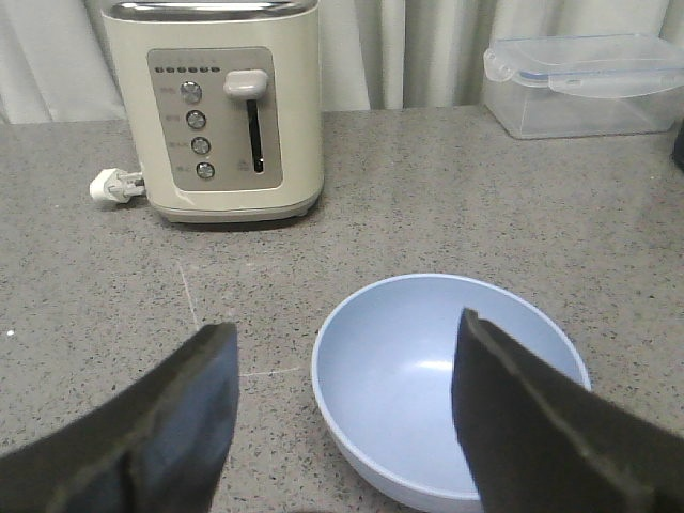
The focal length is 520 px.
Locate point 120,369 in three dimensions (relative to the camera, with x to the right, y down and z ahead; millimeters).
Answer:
(-139, 85, 329)

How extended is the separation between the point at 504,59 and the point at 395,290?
382 mm

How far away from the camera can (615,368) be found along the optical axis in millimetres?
327

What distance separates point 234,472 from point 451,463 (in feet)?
0.371

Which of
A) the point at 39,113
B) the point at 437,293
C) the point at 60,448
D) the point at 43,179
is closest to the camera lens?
the point at 60,448

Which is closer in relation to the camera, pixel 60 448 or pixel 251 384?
pixel 60 448

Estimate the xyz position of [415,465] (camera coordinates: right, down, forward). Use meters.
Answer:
(0.038, 0.121, 0.274)

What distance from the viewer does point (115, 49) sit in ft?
1.180

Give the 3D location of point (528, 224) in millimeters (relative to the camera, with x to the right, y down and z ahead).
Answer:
(160, -7, 453)

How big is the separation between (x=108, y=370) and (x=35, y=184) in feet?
0.902

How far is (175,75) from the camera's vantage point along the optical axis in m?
0.360

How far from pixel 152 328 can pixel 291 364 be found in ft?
0.332

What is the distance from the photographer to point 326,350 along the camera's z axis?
279 mm

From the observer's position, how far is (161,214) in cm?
43.7

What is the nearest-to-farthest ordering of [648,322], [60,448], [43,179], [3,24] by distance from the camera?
[60,448], [648,322], [43,179], [3,24]

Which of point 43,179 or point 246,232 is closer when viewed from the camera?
point 246,232

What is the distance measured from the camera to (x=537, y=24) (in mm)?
642

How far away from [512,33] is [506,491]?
64.6 centimetres

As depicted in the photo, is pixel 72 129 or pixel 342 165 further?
pixel 72 129

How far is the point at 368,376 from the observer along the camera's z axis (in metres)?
0.304

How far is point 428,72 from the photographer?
2.186 feet

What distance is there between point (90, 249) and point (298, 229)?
0.169m

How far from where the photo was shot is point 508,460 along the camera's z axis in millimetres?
89
